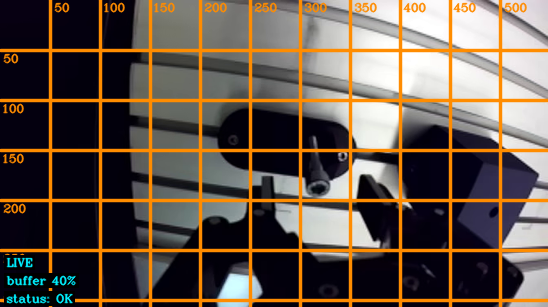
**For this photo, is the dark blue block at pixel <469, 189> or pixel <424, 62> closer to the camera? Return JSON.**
{"answer": "dark blue block at pixel <469, 189>"}

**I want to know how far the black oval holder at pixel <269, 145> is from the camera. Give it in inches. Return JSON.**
{"answer_in": 8.7}

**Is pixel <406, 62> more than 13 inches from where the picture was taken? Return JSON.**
{"answer": false}

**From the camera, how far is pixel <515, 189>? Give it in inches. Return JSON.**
{"answer_in": 7.0}

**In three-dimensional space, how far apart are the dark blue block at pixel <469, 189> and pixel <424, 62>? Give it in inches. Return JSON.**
{"answer_in": 3.9}

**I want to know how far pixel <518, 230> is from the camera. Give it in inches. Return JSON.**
{"answer_in": 11.4}

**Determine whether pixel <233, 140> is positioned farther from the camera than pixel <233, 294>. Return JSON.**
{"answer": false}

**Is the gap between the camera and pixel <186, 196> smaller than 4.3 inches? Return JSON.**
{"answer": false}

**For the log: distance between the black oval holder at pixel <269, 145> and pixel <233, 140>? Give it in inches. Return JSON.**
{"answer_in": 1.0}

